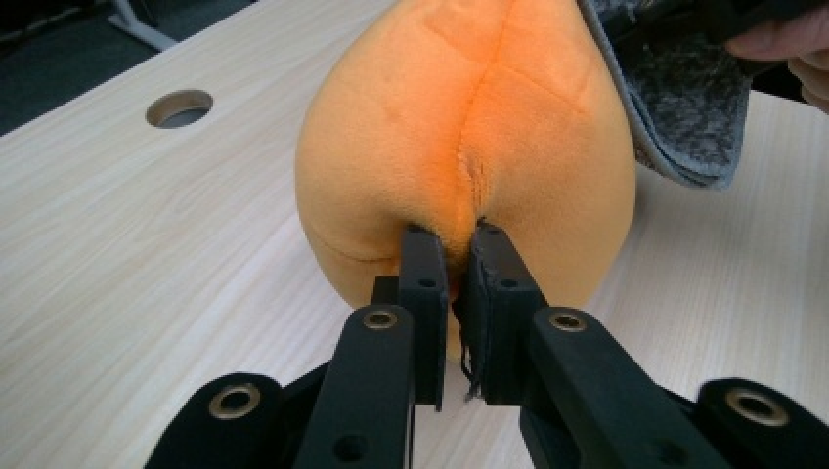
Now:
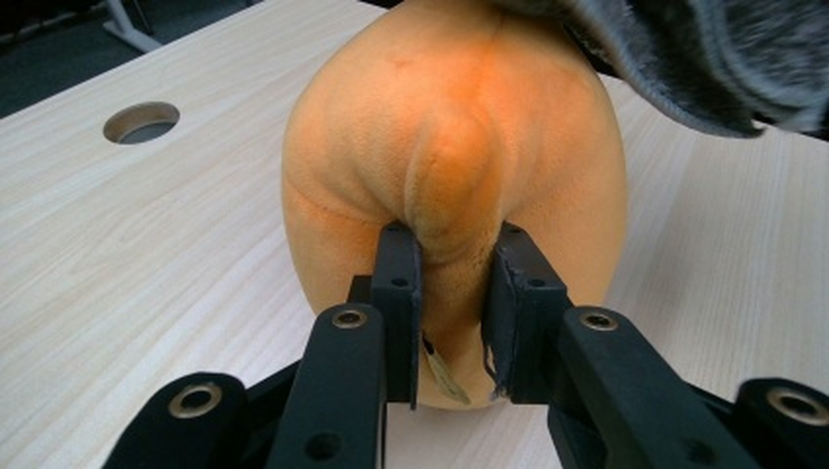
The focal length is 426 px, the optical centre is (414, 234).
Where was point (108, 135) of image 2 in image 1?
[150, 121]
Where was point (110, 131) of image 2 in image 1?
[152, 117]
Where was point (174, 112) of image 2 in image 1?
[207, 98]
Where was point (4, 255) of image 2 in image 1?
[77, 227]
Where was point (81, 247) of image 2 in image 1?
[141, 218]
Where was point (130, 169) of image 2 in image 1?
[174, 150]
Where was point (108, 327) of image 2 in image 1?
[174, 284]
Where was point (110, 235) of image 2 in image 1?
[165, 208]
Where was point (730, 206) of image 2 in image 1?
hidden
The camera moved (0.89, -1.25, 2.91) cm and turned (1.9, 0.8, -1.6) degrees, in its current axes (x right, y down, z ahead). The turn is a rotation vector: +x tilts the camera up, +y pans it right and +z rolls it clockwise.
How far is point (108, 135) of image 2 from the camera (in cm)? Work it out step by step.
Match in image 1: (150, 121)
Lens distortion: small
Corrected for the turn = (150, 121) rotated by (-1.9, -0.8, 1.6) degrees = (147, 128)
Disparity in x = 147 − 108 = 39 px
Pixels from centre = 147 − 414 = -267 px
Depth = (focal length × move right − pixels from centre × move ahead) ÷ disparity = (426 × 0.89 − (-267) × 2.91) ÷ 39 = (379.14 − (-776.97)) ÷ 39 = 1156.11 ÷ 39 = 29.6 cm
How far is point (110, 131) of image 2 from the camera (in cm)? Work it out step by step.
Match in image 1: (152, 117)
Lens distortion: small
Corrected for the turn = (152, 117) rotated by (-1.9, -0.8, 1.6) degrees = (149, 124)
Disparity in x = 149 − 110 = 39 px
Pixels from centre = 149 − 414 = -265 px
Depth = (focal length × move right − pixels from centre × move ahead) ÷ disparity = (426 × 0.89 − (-265) × 2.91) ÷ 39 = (379.14 − (-771.15)) ÷ 39 = 1150.29 ÷ 39 = 29.5 cm
